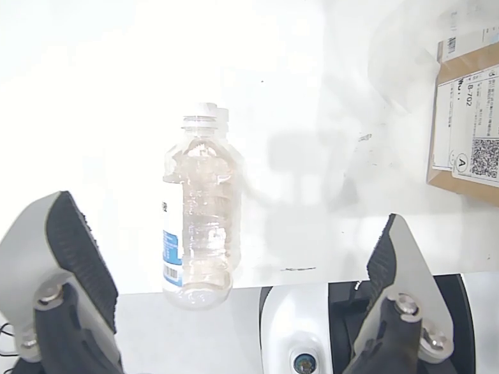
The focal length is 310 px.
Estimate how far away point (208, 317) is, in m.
1.005
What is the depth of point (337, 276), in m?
0.319
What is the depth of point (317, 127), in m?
0.287
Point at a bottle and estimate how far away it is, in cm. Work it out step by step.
Pixel: (201, 167)
Endpoints: (196, 309), (202, 103)
Size in pixels = sqrt((202 - 196)^2 + (309 - 103)^2) = 206 px
Actual size: about 18.9 cm
Distance = focal length * actual size / size in pixels = 310 * 18.9 / 206 = 28.4 cm
